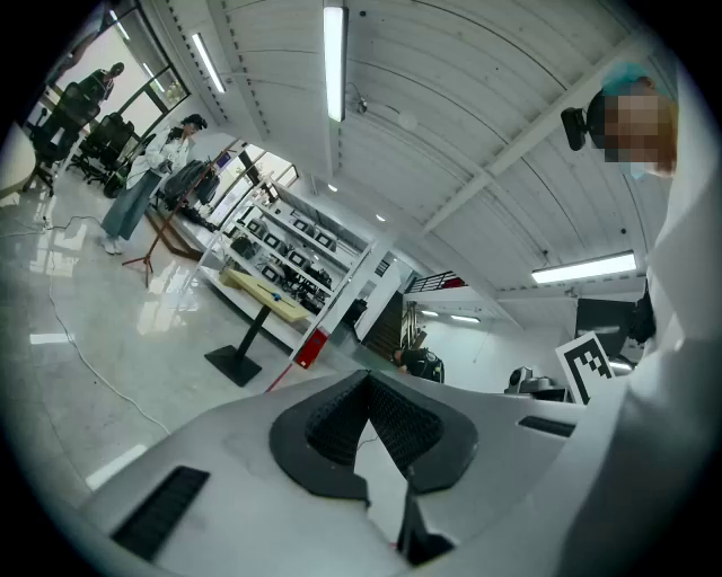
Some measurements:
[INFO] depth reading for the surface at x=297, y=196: 215 cm
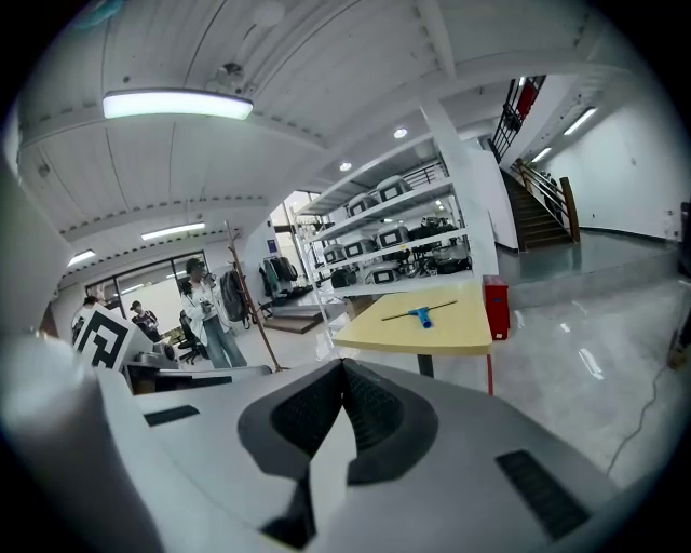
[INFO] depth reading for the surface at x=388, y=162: 137 cm
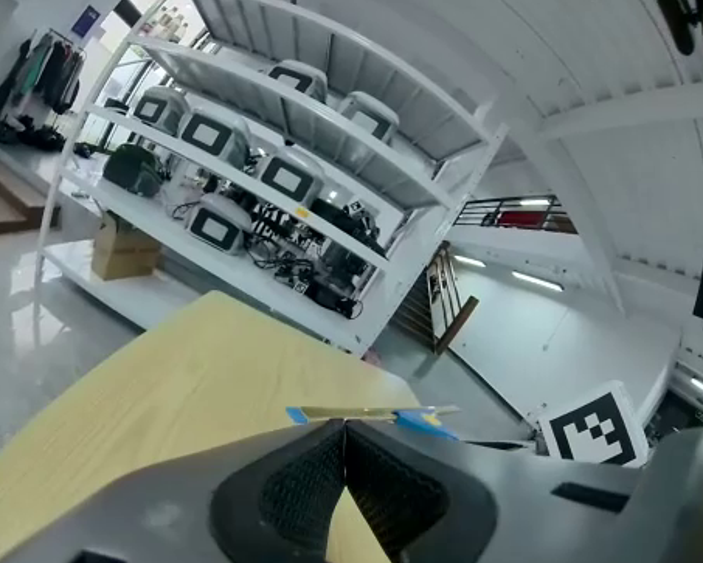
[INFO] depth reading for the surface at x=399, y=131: 146 cm
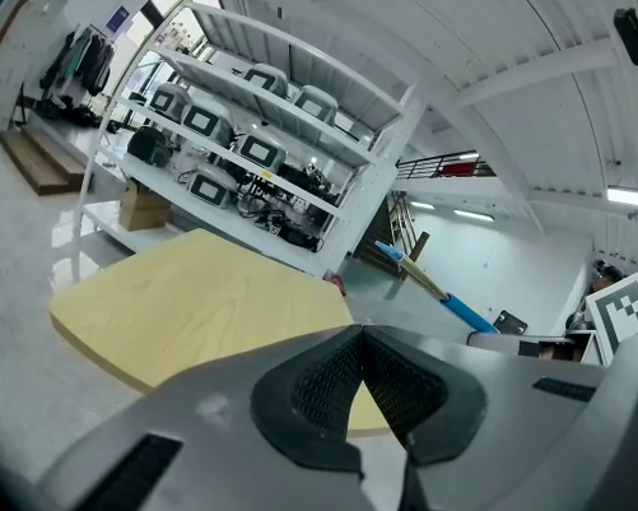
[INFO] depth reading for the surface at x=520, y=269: 254 cm
